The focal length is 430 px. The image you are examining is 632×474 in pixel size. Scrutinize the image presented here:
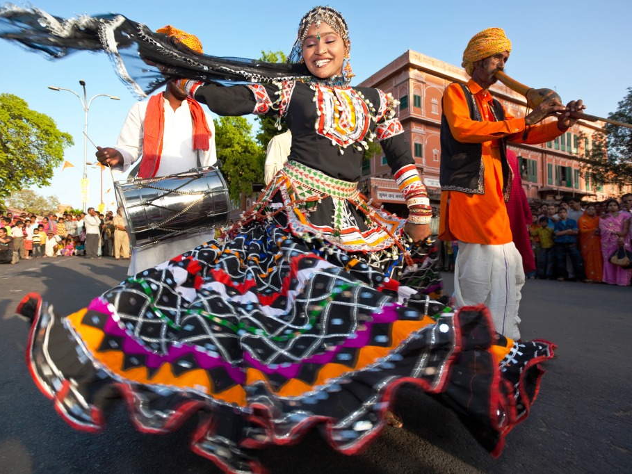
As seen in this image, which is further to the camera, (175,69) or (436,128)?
(436,128)

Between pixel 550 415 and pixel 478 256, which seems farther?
pixel 478 256

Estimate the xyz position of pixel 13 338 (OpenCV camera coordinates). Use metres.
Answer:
(-2.72, 0.91, 3.82)

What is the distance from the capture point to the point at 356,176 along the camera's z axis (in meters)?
2.43

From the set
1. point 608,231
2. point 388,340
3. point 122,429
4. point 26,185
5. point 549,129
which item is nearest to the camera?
point 388,340

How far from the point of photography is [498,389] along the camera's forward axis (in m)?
1.29

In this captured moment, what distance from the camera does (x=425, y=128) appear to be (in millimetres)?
27990

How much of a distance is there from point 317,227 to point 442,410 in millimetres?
1170

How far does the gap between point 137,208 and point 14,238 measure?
51.3 feet

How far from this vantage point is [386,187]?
82.2 ft

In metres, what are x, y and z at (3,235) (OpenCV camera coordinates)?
(-10.91, -0.06, 14.81)

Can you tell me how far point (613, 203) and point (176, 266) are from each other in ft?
32.2

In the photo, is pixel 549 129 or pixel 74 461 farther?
pixel 549 129

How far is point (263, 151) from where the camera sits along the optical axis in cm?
2235

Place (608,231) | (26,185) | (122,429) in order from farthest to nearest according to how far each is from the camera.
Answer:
(26,185)
(608,231)
(122,429)

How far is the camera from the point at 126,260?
1566cm

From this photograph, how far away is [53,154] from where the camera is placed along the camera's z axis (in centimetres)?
3779

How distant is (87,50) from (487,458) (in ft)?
8.42

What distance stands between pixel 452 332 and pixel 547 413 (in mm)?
1344

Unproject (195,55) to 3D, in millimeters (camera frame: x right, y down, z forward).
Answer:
(-654, -988, 2324)

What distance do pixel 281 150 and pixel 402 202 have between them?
66.3ft

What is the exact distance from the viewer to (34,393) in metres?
2.55

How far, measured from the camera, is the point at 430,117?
92.1 ft
